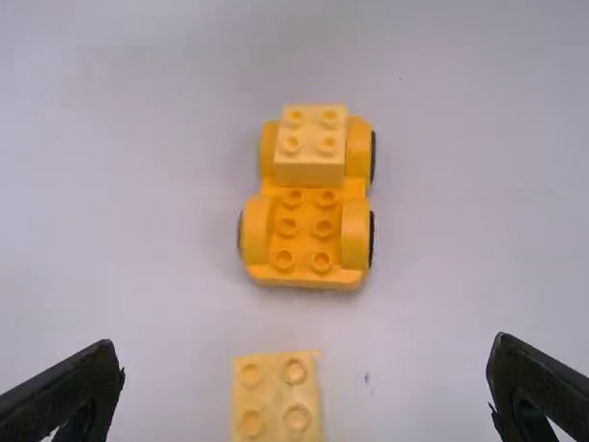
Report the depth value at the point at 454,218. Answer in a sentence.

In this image, the depth of the point at 454,218 is roughly 19.5cm.

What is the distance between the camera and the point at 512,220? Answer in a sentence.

The distance between the lens and the point at 512,220 is 19.1cm.

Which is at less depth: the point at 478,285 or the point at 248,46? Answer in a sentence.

Looking at the point at 478,285 and the point at 248,46, the camera sits closer to the point at 478,285.

